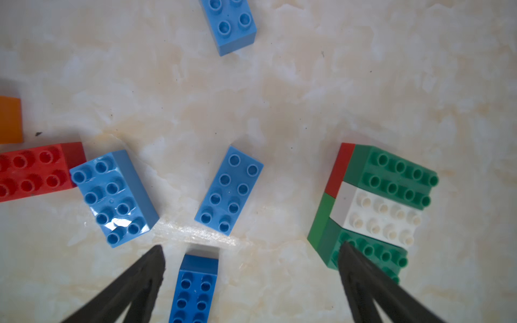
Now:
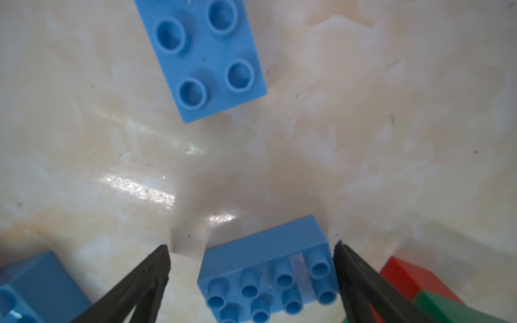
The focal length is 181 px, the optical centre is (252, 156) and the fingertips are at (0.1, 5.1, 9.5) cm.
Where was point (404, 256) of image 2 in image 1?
[349, 140]
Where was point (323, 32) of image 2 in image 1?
[281, 12]
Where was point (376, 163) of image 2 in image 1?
[319, 80]
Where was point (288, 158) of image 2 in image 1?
[270, 78]
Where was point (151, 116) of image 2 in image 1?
[196, 56]
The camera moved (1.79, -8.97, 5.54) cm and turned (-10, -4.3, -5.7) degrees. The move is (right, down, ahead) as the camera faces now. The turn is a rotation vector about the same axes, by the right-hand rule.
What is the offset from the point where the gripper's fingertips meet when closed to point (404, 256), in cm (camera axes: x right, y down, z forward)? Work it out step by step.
In image 1: (349, 140)
Lens distortion: small
Without the rotation = (349, 140) rotated by (10, 4.3, 5.7) degrees = (373, 117)
Parallax in y = 117 − 256 = -139 px
Pixels from centre = 117 − 156 = -39 px
Depth = (focal length × move down − pixels from centre × move ahead) ÷ parallax = (181 × (-8.97) − (-39) × 5.54) ÷ (-139) = (-1623.57 − (-216.06)) ÷ (-139) = -1407.51 ÷ (-139) = 10.1 cm
Right of the camera ≈ 8.5 cm
Down from the camera ≈ 5.2 cm
From the fingertips = (right, down, depth) − fingertips = (8.5, 5.2, 10.1) − (0.1, 5.1, 9.5) = (8.4, 0.1, 0.6) cm
If I closed now, would that point be between the fingertips? no
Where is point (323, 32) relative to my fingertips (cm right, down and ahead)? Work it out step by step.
In image 1: (281, 12)
Lens distortion: small, but non-square pixels can throw off triangulation
Depth by eye ≈ 7.6 cm
Right of the camera ≈ 3.0 cm
Down from the camera ≈ -4.9 cm
From the fingertips = (right, down, depth) − fingertips = (3.0, -4.9, 7.6) − (0.1, 5.1, 9.5) = (2.9, -10.0, -1.9) cm
If I closed now, would that point be between the fingertips? no
